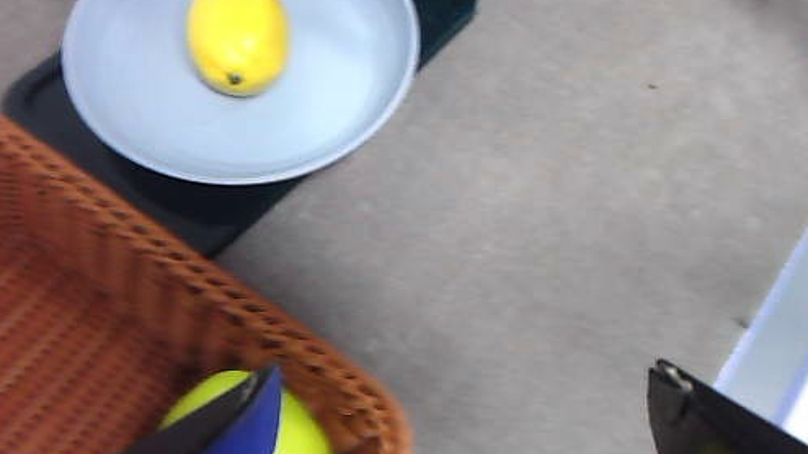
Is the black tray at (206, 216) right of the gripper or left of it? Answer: Left.
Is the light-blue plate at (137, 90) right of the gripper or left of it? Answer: Left.
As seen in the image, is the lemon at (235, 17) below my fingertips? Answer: No.
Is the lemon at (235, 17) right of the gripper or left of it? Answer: Left.
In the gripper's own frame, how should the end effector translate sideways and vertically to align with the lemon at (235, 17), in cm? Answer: Left by 12.7 centimeters, then up by 4.2 centimeters.
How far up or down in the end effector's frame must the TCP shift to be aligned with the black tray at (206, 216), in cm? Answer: Down by 6.2 centimeters.
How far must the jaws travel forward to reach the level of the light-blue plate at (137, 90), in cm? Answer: 32.5 centimeters.
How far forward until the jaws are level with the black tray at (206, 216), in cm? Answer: 27.6 centimeters.
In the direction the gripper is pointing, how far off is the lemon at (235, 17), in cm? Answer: 31.0 centimeters.
